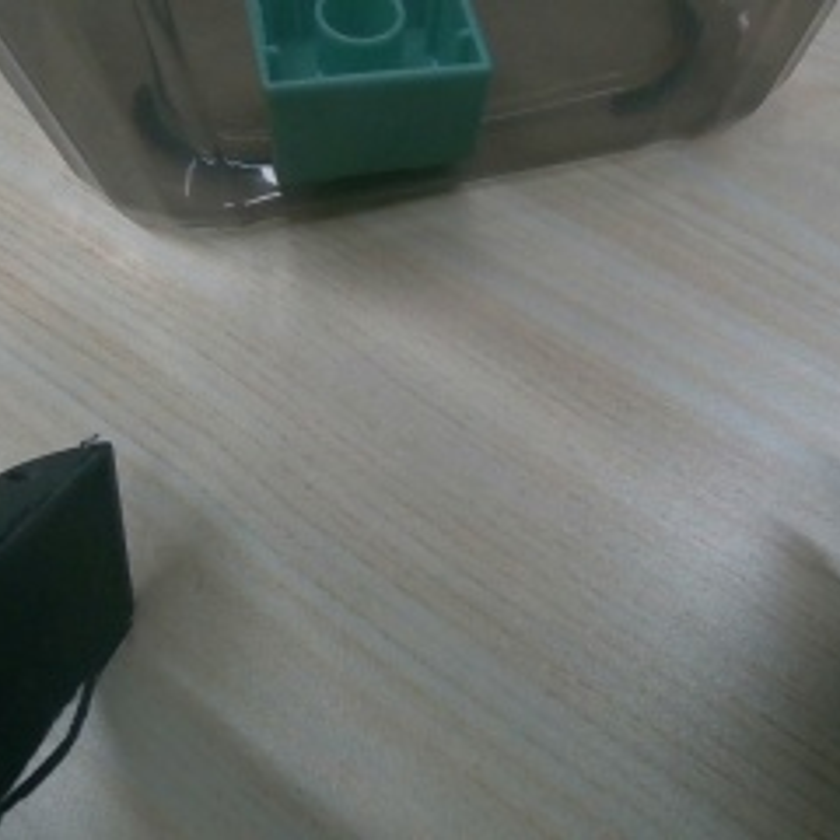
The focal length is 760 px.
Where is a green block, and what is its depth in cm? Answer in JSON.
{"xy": [372, 64], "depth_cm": 10.8}
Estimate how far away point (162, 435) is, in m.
0.108
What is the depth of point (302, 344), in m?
0.115
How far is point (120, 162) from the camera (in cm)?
12.3
